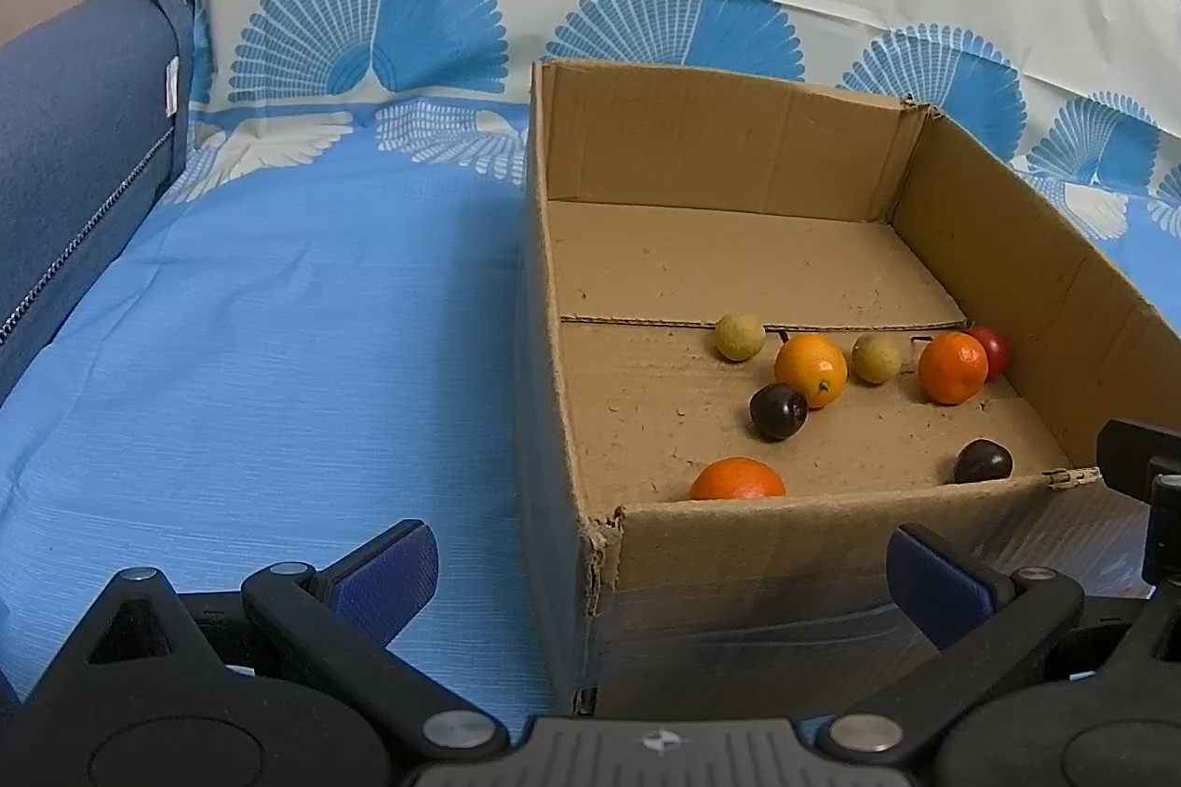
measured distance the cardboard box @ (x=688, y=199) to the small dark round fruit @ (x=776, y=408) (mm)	215
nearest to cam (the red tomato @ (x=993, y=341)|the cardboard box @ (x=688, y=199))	red tomato
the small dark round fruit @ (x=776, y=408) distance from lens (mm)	311
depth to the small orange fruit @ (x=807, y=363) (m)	0.33
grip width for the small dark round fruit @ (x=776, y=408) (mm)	26
